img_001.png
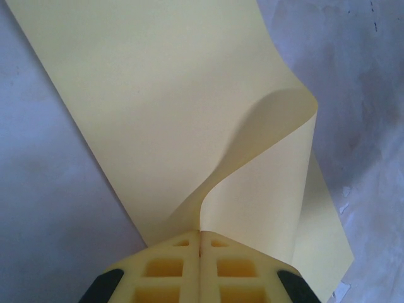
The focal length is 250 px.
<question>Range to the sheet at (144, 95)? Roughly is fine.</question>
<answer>9 cm.</answer>
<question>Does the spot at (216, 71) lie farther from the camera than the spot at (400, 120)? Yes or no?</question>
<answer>No.</answer>
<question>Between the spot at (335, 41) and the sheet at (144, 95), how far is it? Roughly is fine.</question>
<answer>13 cm.</answer>
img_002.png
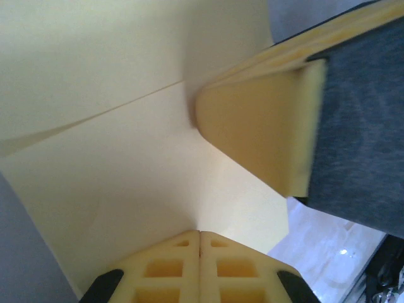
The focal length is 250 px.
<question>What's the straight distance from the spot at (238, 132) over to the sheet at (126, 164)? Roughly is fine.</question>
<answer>3 cm.</answer>
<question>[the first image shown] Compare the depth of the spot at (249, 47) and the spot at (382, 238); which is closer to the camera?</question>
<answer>The spot at (249, 47).</answer>
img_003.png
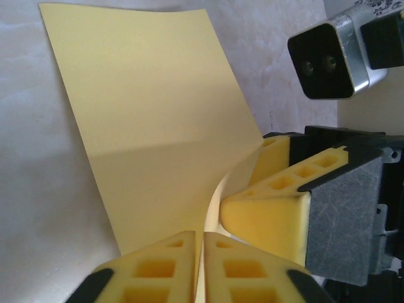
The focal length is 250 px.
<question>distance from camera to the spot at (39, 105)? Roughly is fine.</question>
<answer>11 cm.</answer>
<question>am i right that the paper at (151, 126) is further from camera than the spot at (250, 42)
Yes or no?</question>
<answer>No.</answer>
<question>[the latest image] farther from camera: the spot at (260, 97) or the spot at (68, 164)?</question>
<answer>The spot at (260, 97).</answer>
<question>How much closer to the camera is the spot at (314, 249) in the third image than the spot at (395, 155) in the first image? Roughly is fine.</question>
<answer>8 cm.</answer>
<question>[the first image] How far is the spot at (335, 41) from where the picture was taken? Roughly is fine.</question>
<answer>15 cm.</answer>
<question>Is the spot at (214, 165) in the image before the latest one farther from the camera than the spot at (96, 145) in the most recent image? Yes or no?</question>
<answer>No.</answer>
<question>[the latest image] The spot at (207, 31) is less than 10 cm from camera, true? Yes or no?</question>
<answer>No.</answer>
